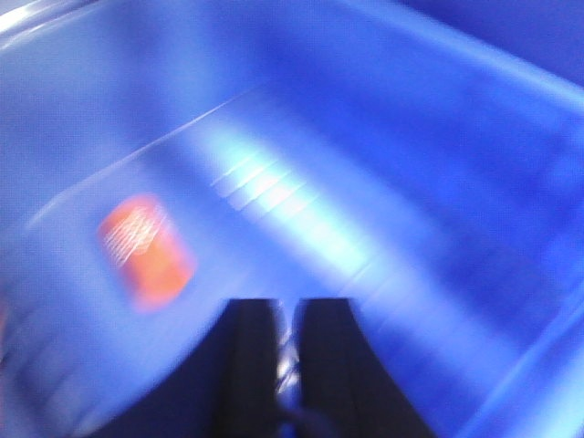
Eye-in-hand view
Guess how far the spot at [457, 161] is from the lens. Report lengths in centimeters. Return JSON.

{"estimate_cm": 37.9}

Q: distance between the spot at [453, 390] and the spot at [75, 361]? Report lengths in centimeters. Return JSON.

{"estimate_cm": 28.1}

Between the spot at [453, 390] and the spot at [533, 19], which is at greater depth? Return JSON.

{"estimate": "spot at [533, 19]"}

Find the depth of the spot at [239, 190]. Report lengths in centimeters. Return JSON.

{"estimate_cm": 44.6}

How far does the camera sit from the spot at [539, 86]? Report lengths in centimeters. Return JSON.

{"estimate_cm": 29.6}

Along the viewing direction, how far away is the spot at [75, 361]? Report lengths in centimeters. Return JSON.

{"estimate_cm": 34.8}

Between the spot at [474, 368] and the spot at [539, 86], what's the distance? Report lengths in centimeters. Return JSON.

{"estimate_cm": 20.3}

